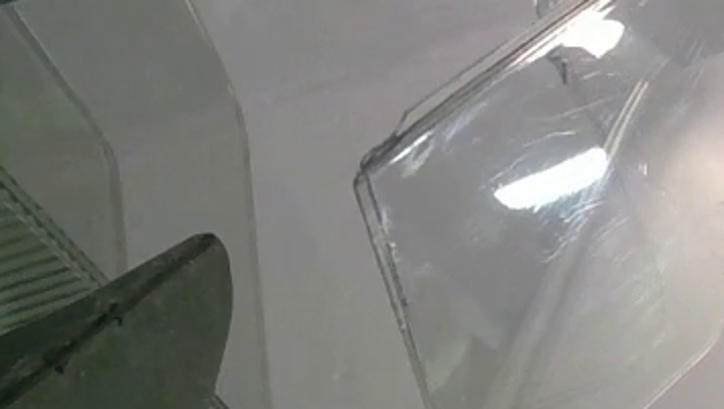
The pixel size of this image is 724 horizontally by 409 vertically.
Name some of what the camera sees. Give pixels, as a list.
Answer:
- clear wall [600, 184]

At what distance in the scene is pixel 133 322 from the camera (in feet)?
0.375

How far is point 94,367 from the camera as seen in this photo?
4.14 inches

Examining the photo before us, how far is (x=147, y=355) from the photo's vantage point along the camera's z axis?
0.120 meters

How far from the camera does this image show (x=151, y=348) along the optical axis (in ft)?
0.396
